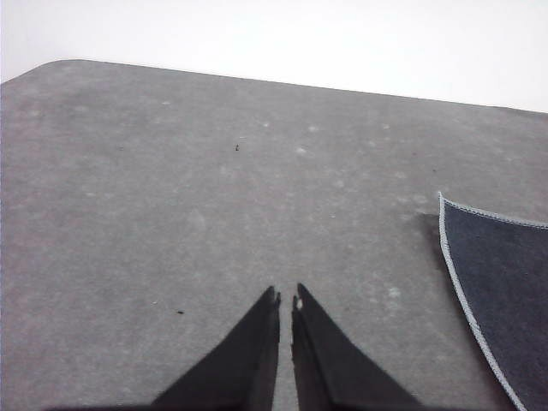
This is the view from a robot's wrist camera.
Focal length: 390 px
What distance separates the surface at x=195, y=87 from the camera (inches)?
roughly 25.4 in

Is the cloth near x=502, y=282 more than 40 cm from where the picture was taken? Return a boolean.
false

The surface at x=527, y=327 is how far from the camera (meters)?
roughly 0.271 m

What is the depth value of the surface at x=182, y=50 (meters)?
roughly 0.691 m

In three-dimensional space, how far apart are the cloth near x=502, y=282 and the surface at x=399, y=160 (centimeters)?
roughly 21.7 cm

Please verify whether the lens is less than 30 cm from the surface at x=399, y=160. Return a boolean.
false

